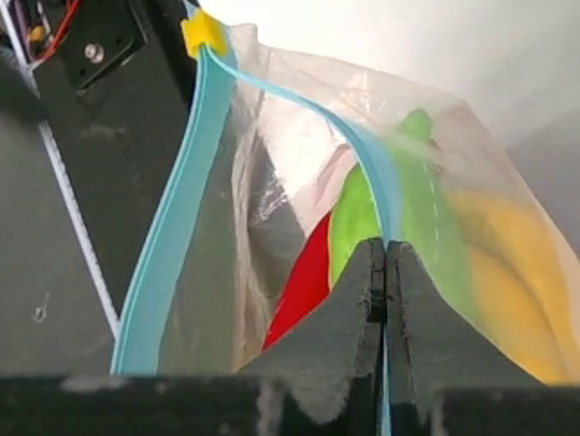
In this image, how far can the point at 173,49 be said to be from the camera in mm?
521

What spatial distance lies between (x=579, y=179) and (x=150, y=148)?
0.298m

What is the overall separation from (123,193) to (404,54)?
0.232 meters

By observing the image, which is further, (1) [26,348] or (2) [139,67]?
(1) [26,348]

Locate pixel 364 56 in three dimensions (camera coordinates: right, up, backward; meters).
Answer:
(0.047, 0.100, -0.432)

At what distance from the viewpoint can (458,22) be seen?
399 millimetres

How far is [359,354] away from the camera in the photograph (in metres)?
0.089

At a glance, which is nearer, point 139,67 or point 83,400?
point 83,400

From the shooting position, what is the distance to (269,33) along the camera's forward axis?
0.472 meters

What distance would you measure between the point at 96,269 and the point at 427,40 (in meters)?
0.294

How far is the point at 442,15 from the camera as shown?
1.328 ft

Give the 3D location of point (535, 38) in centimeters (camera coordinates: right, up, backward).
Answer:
(13.7, 10.0, -37.4)

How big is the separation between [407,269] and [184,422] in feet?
0.302

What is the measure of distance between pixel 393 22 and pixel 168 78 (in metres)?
0.175

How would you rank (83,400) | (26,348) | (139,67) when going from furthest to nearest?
1. (26,348)
2. (139,67)
3. (83,400)

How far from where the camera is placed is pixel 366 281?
0.386 ft

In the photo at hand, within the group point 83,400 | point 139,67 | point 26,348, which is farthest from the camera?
point 26,348

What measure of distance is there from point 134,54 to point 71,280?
0.174 m

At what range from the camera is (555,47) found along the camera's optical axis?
0.368 metres

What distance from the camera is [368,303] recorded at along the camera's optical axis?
0.107 metres

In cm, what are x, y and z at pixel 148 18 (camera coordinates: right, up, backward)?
(-10.1, 14.5, -52.2)

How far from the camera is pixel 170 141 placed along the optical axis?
0.508 metres
